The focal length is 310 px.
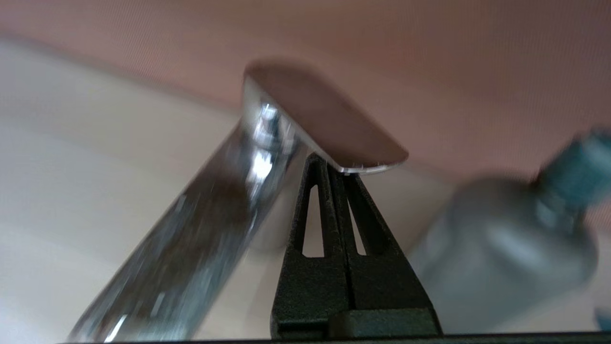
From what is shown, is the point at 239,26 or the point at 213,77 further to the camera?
the point at 213,77

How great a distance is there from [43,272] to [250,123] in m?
0.188

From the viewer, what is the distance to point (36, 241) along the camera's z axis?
0.715 ft

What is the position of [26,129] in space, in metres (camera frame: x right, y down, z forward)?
(-0.264, -0.041, 0.285)

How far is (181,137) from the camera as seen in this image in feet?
0.880

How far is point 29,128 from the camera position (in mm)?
287

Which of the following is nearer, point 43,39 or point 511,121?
point 511,121

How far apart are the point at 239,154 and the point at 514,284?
0.156 metres

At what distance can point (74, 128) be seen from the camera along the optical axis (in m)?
0.288

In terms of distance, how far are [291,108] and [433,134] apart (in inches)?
4.95

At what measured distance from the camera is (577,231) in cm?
14.2

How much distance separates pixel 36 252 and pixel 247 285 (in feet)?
0.492

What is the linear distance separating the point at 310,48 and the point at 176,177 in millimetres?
168

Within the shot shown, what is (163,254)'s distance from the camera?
0.126 metres

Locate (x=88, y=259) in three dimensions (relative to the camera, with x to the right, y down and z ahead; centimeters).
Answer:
(-15.7, 6.2, 21.7)

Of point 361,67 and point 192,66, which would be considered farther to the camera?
point 192,66

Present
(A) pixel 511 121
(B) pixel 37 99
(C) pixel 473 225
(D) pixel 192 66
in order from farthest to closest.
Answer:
(B) pixel 37 99 > (D) pixel 192 66 > (A) pixel 511 121 > (C) pixel 473 225

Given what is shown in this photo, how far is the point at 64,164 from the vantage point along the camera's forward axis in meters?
0.267

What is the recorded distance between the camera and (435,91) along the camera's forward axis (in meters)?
0.203

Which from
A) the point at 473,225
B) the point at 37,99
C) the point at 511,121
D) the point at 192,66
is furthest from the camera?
the point at 37,99

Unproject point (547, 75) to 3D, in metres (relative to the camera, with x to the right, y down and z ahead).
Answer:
(0.144, -0.058, 0.179)

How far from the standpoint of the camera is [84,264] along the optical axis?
0.214 meters

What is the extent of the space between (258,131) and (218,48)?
9.2 centimetres
